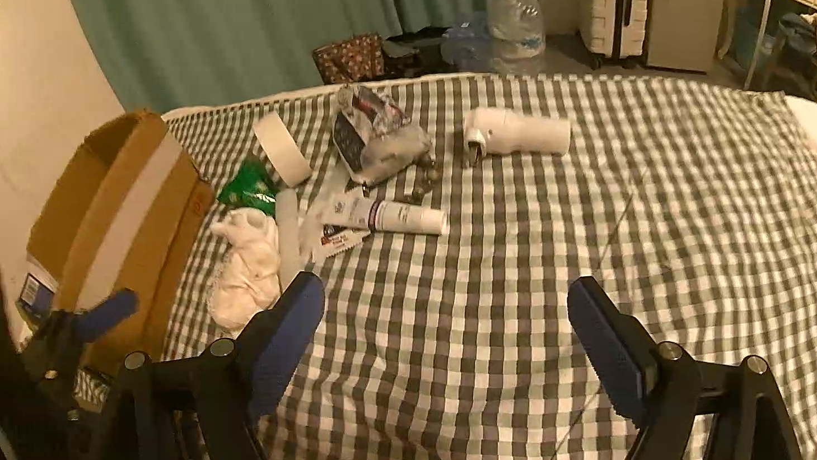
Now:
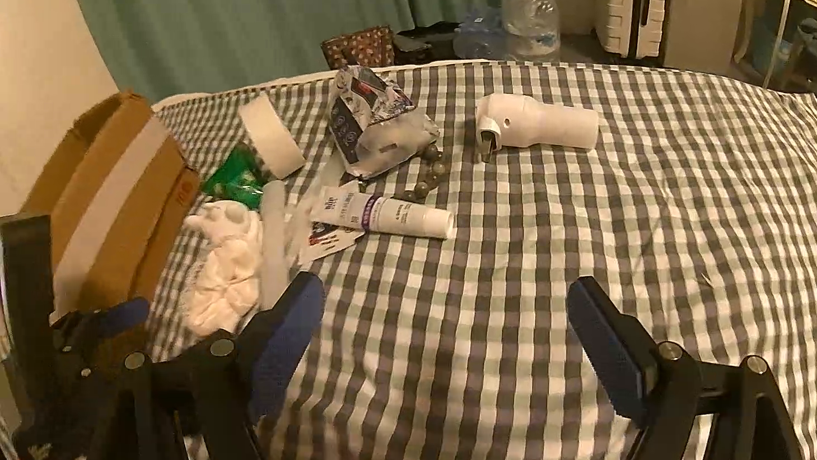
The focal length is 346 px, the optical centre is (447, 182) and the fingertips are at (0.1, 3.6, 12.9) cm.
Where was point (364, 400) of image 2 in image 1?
[377, 373]
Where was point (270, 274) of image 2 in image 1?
[287, 272]
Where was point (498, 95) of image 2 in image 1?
[483, 108]
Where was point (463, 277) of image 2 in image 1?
[457, 265]
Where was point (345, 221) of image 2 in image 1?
[353, 222]
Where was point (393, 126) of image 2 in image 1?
[392, 139]
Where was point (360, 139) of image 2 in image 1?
[363, 150]
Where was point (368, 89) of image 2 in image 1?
[368, 106]
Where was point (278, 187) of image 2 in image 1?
[289, 195]
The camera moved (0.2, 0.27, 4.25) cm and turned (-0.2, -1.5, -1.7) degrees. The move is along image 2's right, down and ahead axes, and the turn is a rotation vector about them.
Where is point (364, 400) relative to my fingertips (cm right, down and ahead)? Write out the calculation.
Same point in image 1: (377, 373)
Lens distortion: too large to triangulate
Estimated depth ≈ 17.2 cm
Right of the camera ≈ -4.9 cm
Down from the camera ≈ 13.0 cm
From the fingertips = (right, down, depth) - fingertips = (-4.9, 13.0, 17.2) - (0.1, 3.6, 12.9) = (-5.0, 9.4, 4.3) cm
Is that point where the fingertips would close? no
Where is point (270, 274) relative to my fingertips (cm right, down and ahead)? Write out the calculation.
Same point in image 1: (287, 272)
Lens distortion: too large to triangulate
Estimated depth ≈ 22.8 cm
Right of the camera ≈ -13.2 cm
Down from the camera ≈ 6.9 cm
From the fingertips = (right, down, depth) - fingertips = (-13.2, 6.9, 22.8) - (0.1, 3.6, 12.9) = (-13.3, 3.3, 9.9) cm
Is that point where the fingertips would close? no
